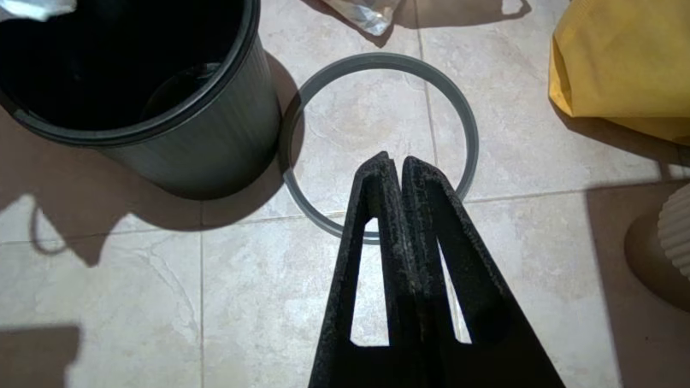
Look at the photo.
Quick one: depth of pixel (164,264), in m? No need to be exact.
about 0.69 m
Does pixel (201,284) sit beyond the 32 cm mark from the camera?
yes
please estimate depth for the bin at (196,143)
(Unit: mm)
about 526 mm
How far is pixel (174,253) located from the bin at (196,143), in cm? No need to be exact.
about 22 cm
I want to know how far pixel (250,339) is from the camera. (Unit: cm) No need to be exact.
about 66 cm
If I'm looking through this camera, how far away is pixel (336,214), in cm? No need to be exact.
about 69 cm
